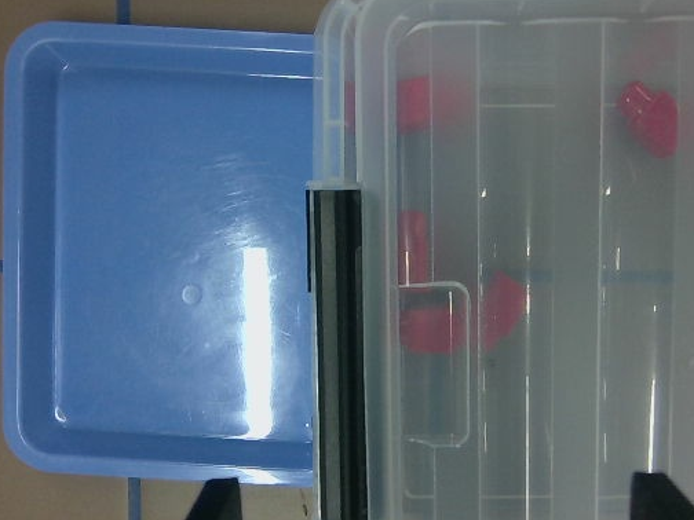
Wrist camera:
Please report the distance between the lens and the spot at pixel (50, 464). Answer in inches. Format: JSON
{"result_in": 19.3}
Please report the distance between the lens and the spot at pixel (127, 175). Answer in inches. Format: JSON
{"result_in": 19.3}
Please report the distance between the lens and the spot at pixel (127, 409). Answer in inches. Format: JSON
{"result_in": 20.0}
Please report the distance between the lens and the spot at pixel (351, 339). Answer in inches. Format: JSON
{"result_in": 12.3}
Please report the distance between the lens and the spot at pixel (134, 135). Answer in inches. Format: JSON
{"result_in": 19.2}
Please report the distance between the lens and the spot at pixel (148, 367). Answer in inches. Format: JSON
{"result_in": 19.8}
